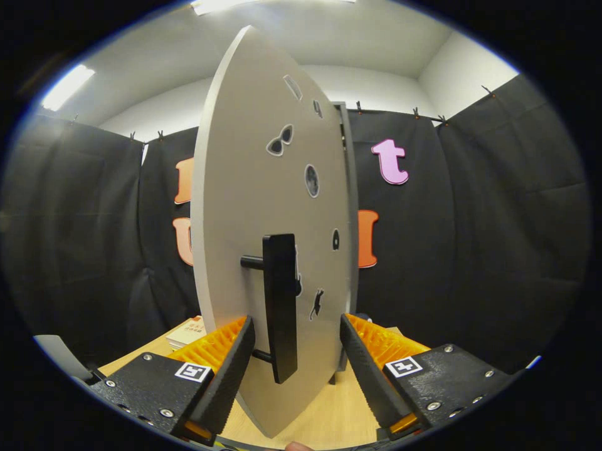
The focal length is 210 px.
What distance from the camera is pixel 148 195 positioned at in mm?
974

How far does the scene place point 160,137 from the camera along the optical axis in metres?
1.041

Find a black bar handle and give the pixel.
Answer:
[281,307]

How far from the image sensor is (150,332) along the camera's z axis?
789mm

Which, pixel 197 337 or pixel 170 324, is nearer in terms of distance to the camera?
pixel 197 337

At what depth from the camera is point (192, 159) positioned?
3.057ft

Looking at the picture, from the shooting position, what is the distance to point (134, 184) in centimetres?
95.4

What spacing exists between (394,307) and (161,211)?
1357mm

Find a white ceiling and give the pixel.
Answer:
(379, 44)

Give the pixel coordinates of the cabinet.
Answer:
[346,188]

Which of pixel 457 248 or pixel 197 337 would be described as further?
pixel 457 248

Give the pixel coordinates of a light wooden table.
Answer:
(335, 413)

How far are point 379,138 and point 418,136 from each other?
0.775 ft

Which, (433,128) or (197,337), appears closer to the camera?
(197,337)

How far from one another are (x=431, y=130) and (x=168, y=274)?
171.5 centimetres

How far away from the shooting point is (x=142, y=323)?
0.774 m

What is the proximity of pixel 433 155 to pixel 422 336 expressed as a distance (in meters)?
1.091

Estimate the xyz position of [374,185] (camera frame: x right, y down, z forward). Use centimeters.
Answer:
(33.6, -21.1, 88.9)

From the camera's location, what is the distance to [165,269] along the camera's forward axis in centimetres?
93.0

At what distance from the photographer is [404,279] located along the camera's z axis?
2.760ft

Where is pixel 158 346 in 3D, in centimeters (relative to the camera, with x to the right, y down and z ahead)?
(-57.8, 56.7, 54.1)
